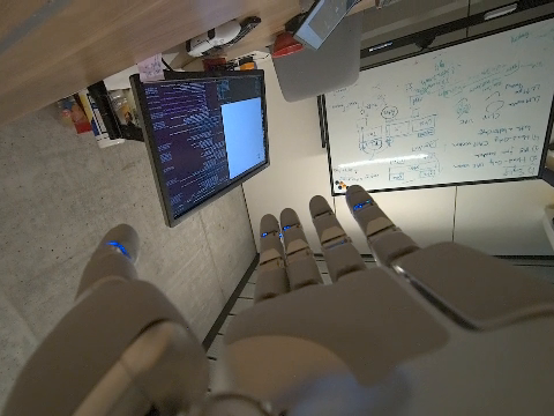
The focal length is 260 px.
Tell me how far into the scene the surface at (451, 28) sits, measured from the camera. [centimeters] ~157.2 cm
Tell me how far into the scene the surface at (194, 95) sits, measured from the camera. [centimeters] ~74.4 cm
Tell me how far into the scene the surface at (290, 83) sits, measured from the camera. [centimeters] ~154.3 cm
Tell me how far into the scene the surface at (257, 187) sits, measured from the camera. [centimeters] ~258.1 cm
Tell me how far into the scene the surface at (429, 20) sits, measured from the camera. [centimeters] ~162.4 cm
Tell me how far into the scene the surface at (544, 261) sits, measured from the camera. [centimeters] ~203.6 cm
